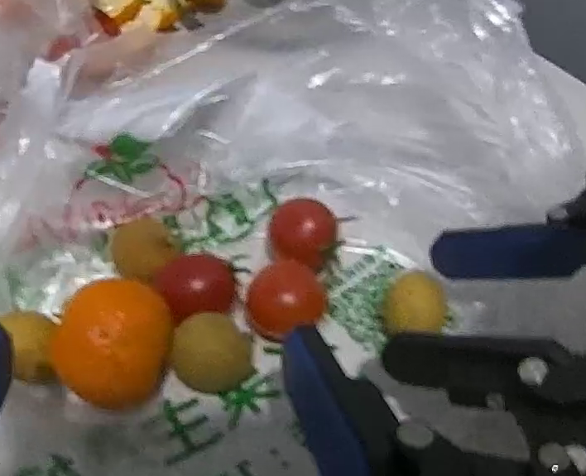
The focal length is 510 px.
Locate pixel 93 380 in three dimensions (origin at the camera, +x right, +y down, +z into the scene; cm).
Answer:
(-5.5, 4.2, 13.3)

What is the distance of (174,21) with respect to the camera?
0.359 metres

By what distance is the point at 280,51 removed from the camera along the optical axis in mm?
198

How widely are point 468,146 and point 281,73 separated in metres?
0.095

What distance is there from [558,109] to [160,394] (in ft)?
0.652

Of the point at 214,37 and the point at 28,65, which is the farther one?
the point at 28,65

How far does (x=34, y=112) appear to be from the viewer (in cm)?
17.2

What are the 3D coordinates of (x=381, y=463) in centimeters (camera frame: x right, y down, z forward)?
(1.7, 3.7, 7.9)

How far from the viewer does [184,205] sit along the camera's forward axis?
0.202 m

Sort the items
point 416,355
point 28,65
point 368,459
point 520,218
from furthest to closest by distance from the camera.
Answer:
point 28,65, point 520,218, point 416,355, point 368,459

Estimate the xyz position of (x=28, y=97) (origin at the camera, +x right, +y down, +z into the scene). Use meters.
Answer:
(-0.100, -0.055, 0.171)

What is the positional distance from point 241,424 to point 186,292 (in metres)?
0.048

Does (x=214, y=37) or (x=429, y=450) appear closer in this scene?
(x=429, y=450)

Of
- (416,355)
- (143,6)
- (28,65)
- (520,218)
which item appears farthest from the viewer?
(143,6)

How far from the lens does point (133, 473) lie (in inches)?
5.55

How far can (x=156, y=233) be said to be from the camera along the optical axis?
18.5cm

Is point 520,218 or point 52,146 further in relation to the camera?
point 520,218

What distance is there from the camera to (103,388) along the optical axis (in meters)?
0.135

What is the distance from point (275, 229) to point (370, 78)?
7.6 centimetres

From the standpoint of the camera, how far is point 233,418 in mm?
160

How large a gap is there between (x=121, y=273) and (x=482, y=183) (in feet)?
0.545

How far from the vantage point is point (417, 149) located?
9.27 inches

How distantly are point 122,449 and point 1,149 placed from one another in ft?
0.411
